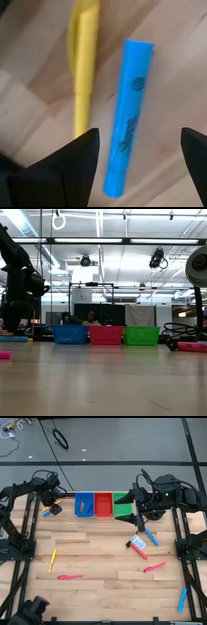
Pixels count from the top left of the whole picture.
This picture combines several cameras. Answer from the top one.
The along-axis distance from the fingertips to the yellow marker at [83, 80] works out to 2.3 cm.
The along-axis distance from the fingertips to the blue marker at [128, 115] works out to 1.5 cm.
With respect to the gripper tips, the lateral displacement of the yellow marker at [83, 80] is 3.7 cm left.
